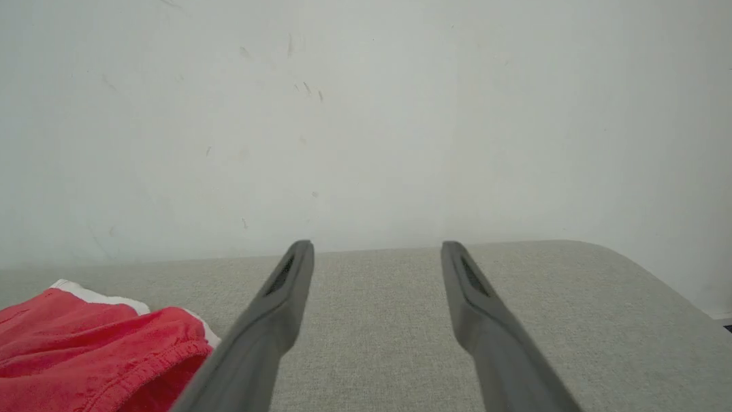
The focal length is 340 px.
### Find the distance between the wall at <380, 101> and the camera. Give it in millimeters. Answer in JSON.
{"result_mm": 488}

### Find the distance between point <568, 0> and the camera. Give it in millimeters. Answer in JSON.
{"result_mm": 434}

### Find the distance between point <265, 342> and the camera. Give it in millimeters. Answer in JSON.
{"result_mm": 76}

### Find the distance between point <375, 255> and the camera. Give it in millimeters. Answer in JSON.
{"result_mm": 439}

### Find the distance between point <697, 92> and the camera. Give it in millimeters. Answer in JSON.
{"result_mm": 480}

### Find the distance between point <701, 137> and the camera. Give it in millimeters. Answer in JSON.
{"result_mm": 509}

### Compute the depth of point <316, 344> in camera coordinates. Give it in millimeters. Answer in JSON.
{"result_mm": 289}

### Estimate the real-world distance between the wall at <380, 101> and point <316, 344>. Give it in millimeters. Answer in JSON.
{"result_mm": 343}

